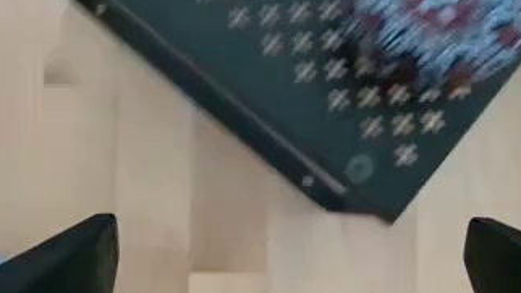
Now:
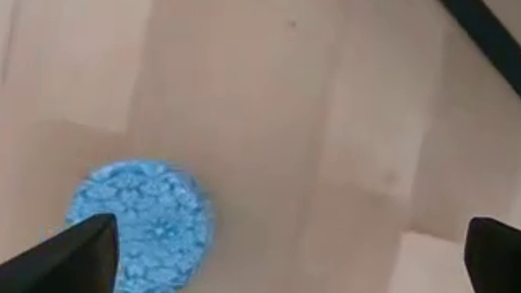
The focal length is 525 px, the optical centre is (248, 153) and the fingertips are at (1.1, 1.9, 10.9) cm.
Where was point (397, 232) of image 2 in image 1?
[185, 275]
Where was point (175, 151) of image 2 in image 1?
[2, 243]
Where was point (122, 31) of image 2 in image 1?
out of view
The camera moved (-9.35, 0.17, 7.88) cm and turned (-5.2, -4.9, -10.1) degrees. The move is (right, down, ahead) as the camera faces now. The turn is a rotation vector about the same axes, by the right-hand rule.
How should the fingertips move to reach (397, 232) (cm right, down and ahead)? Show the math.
In image 1: (185, 275)
Lens distortion: small
Without the rotation = (185, 275) rotated by (5.2, 4.9, 10.1) degrees = (215, 216)
Disparity in x = 215 − 397 = -182 px
Pixels from centre = 215 − 248 = -33 px
Depth = (focal length × move right − pixels from centre × move ahead) ÷ disparity = (525 × (-9.35) − (-33) × 7.88) ÷ (-182) = (-4908.75 − (-260.04)) ÷ (-182) = -4648.71 ÷ (-182) = 25.5 cm
Right of the camera = (x − centre x) × depth ÷ focal length = (397 − 248) × 25.5 ÷ 525 = 7.2 cm
Down from the camera = (y − centre y) × depth ÷ focal length = (232 − 153) × 25.5 ÷ 525 = 3.8 cm
Offset = (right, down, depth) − fingertips = (7.2, 3.8, 25.5) − (1.1, 1.9, 10.9) = (6.1, 1.9, 14.6) cm
Between the fingers? no
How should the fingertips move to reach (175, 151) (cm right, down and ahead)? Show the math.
In image 1: (2, 243)
Lens distortion: small
Without the rotation = (2, 243) rotated by (5.2, 4.9, 10.1) degrees = (49, 154)
Disparity in x = 49 − 175 = -126 px
Pixels from centre = 49 − 248 = -199 px
Depth = (focal length × move right − pixels from centre × move ahead) ÷ disparity = (525 × (-9.35) − (-199) × 7.88) ÷ (-126) = (-4908.75 − (-1568.12)) ÷ (-126) = -3340.63 ÷ (-126) = 26.5 cm
Right of the camera = (x − centre x) × depth ÷ focal length = (175 − 248) × 26.5 ÷ 525 = -3.7 cm
Down from the camera = (y − centre y) × depth ÷ focal length = (151 − 153) × 26.5 ÷ 525 = -0.1 cm
Offset = (right, down, depth) − fingertips = (-3.7, -0.1, 26.5) − (1.1, 1.9, 10.9) = (-4.8, -2.0, 15.6) cm
Between the fingers? no
